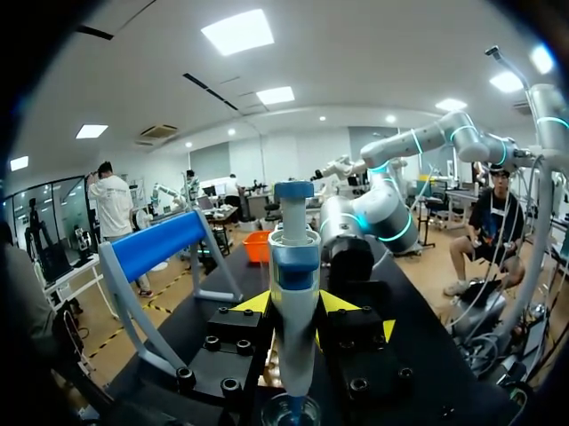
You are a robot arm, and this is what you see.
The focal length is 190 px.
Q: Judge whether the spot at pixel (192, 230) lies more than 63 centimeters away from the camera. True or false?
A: false
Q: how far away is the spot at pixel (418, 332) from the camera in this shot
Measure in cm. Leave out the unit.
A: 28
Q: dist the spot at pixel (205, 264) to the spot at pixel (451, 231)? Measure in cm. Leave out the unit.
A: 426
